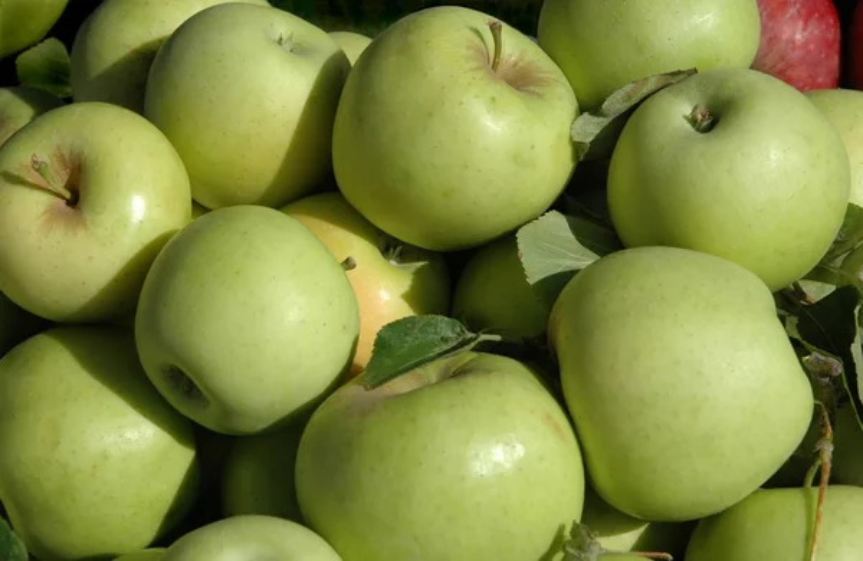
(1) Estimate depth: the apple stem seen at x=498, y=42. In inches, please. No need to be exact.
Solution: Roughly 17in from the viewpoint.
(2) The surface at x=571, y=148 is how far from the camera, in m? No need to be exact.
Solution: Its depth is about 0.45m.
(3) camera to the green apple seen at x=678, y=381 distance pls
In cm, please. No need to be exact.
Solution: The camera is 39cm from the green apple seen at x=678, y=381.
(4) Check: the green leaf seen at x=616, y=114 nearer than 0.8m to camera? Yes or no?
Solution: yes
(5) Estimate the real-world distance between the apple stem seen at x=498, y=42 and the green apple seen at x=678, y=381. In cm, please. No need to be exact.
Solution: About 12cm apart.
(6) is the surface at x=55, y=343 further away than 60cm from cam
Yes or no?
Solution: no
